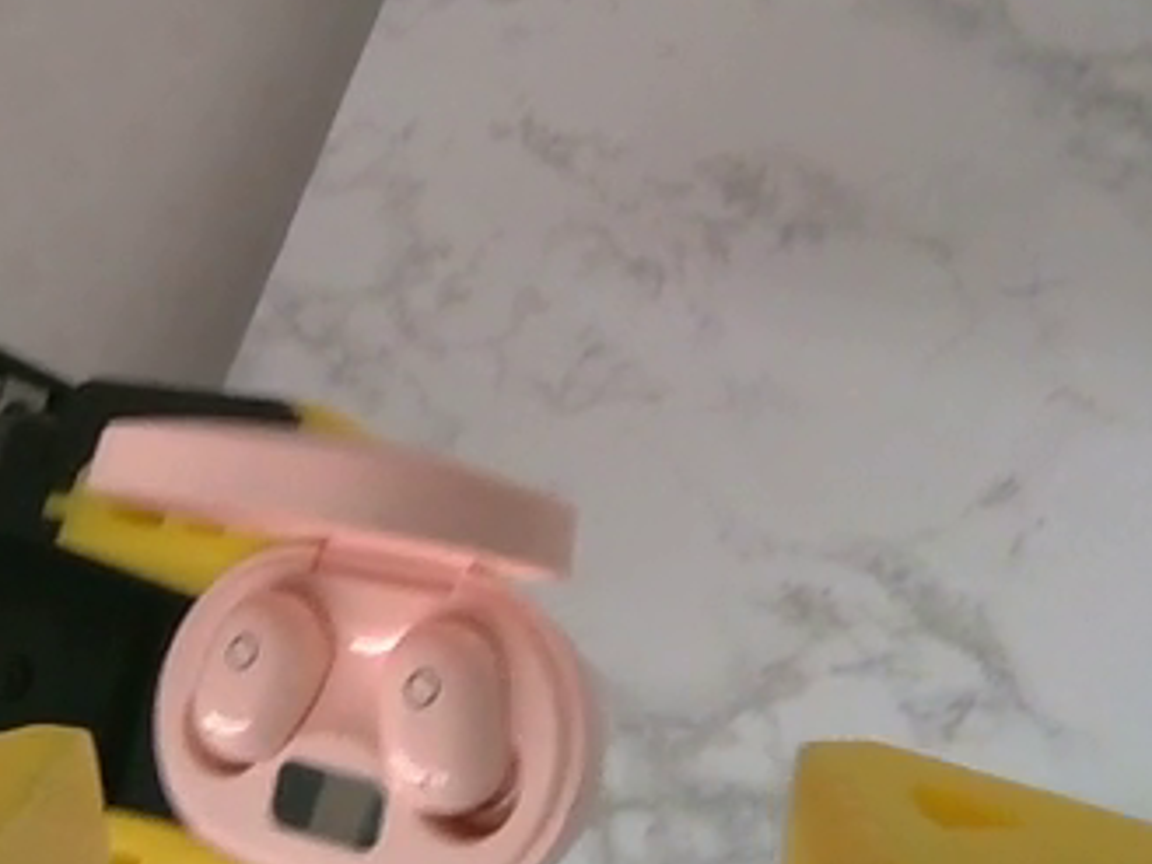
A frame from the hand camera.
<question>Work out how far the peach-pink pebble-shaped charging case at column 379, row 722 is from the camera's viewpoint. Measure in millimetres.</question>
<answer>Close to 163 mm.</answer>
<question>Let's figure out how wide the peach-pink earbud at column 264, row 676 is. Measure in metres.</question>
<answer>Around 0.014 m, I'd say.</answer>
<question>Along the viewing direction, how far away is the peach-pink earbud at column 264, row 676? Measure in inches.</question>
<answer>Close to 6.6 in.</answer>
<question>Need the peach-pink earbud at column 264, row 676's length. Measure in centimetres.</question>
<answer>Maybe 2.2 cm.</answer>
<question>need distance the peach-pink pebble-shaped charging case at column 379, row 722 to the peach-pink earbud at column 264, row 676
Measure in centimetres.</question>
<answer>The distance is about 1.5 cm.</answer>
